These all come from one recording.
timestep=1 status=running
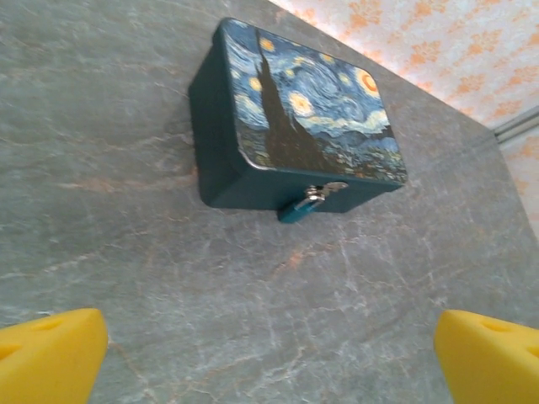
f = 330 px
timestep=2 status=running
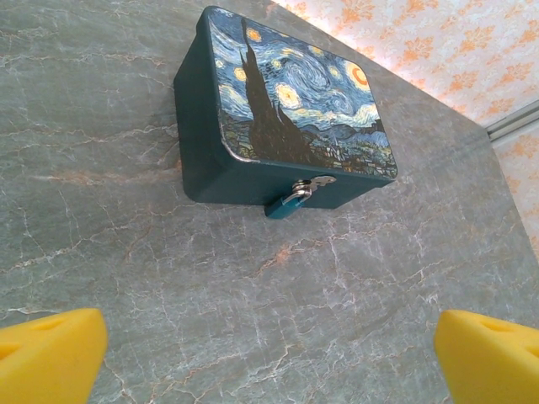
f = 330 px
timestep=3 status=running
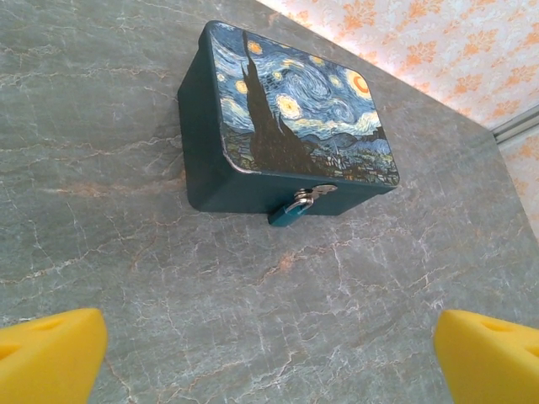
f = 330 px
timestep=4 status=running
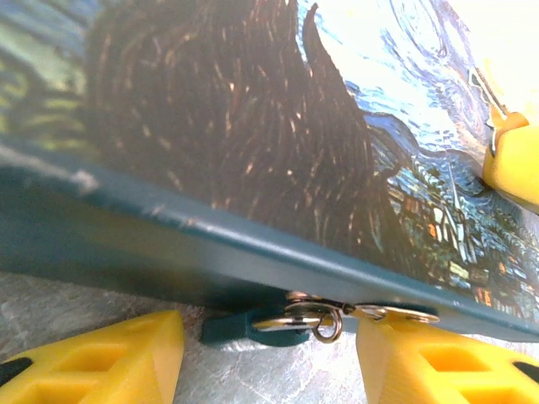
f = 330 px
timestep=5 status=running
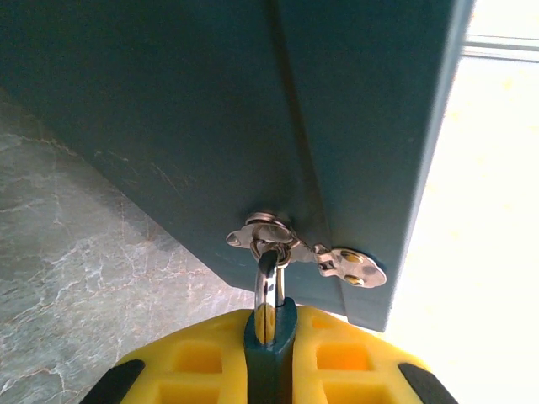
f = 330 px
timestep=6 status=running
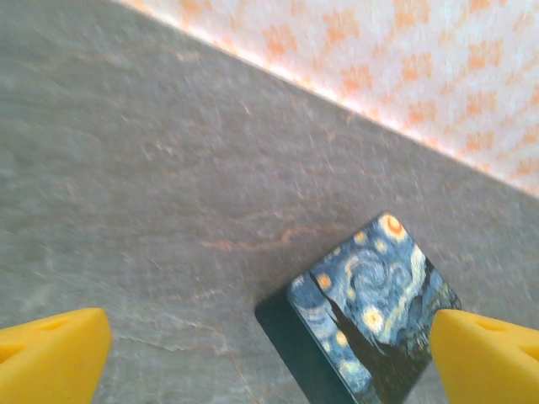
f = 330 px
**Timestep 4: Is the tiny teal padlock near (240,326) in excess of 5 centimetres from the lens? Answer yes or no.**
Yes

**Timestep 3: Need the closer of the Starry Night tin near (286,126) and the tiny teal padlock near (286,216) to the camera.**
The Starry Night tin is closest.

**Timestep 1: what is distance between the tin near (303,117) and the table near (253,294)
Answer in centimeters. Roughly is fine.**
Approximately 14 centimetres.

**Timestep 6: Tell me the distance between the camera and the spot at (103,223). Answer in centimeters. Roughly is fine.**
Roughly 31 centimetres from the viewpoint.

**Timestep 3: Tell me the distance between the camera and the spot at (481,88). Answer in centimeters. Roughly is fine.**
64 centimetres from the camera.

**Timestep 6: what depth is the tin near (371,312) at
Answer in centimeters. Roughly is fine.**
Its depth is about 29 centimetres.

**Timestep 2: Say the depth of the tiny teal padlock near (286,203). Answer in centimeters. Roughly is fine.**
Depth: 27 centimetres.

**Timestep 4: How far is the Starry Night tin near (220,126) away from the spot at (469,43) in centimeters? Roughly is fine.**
14 centimetres or so.

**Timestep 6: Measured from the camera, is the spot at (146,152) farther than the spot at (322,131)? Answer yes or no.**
No

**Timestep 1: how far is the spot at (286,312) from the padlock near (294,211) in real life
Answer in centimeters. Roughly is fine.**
Close to 8 centimetres.

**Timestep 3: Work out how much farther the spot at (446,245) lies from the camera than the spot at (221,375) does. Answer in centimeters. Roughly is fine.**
Looks like 21 centimetres.

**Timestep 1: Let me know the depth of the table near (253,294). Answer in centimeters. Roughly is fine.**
It's 25 centimetres away.

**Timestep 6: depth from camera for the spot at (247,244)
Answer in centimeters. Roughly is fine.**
36 centimetres.

